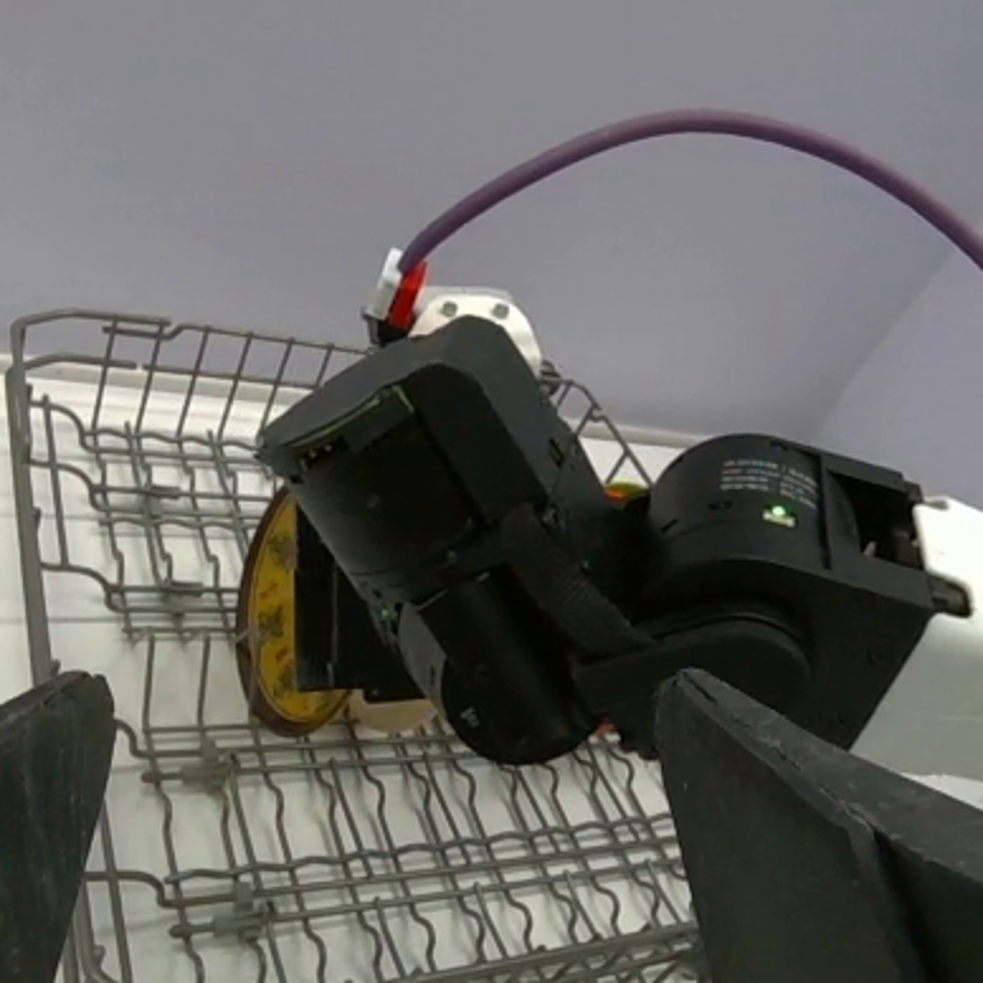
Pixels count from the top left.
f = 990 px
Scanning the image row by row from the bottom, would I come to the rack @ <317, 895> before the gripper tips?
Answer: yes
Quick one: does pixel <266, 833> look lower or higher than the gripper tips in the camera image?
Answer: lower
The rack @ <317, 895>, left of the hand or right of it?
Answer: left
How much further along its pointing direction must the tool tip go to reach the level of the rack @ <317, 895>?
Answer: 10.5cm
